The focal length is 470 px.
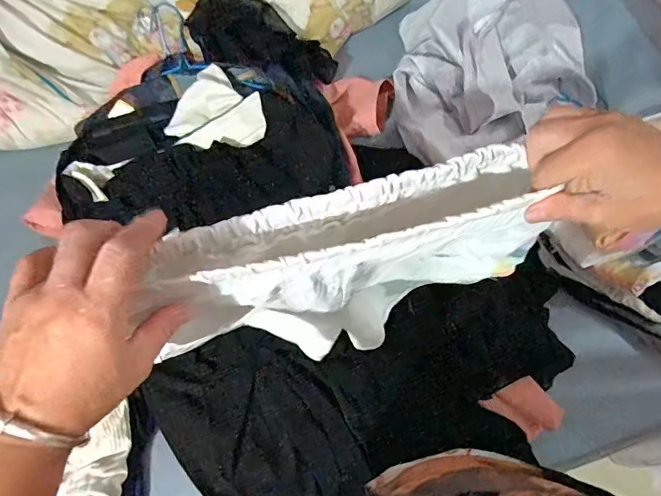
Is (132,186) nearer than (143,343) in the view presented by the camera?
No

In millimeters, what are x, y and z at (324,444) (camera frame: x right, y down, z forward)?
(-8, 262, 619)

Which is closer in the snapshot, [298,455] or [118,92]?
[298,455]

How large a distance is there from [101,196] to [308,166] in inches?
13.04

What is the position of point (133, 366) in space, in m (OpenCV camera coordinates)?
(-0.115, 0.069, 0.275)

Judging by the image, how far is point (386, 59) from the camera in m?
0.892

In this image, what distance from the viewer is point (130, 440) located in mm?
635

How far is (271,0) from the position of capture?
80.3 cm

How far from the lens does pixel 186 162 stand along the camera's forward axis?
76.1 centimetres

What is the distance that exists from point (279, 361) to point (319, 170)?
307 mm

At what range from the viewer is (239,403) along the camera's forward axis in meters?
0.660

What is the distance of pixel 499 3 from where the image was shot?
2.893 feet

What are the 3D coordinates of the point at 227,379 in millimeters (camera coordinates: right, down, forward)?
(-147, 190, 673)

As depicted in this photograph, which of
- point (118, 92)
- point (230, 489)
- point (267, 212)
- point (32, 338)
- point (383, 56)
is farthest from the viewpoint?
point (383, 56)

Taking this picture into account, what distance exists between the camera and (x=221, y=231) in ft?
1.084

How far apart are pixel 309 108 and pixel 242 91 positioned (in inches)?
4.64

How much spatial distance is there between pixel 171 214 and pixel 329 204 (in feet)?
1.556

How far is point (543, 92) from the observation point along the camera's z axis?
0.797 metres

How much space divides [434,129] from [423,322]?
34.8 cm

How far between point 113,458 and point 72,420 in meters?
0.427

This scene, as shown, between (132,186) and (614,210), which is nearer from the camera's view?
(614,210)

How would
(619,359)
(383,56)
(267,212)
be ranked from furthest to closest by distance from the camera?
(383,56)
(619,359)
(267,212)

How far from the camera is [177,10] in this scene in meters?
0.785
